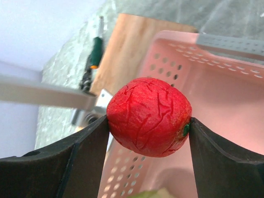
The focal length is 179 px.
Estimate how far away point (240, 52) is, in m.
0.144
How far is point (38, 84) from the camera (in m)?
0.260
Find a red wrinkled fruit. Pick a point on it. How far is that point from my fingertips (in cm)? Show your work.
Where the fingertips would meet: pixel (149, 120), depth ≈ 14.9 cm
Red wrinkled fruit: pixel (149, 117), depth ≈ 12.1 cm
Forward = object depth − fingertip depth = 12.1 − 14.9 = -2.8 cm
Right of the fingertips ≈ 0.1 cm
Down from the fingertips ≈ -0.6 cm
Distance = √(forward² + right² + down²) = √((-2.8)² + 0.1² + (-0.6)²) = 2.9 cm
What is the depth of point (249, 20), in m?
0.225
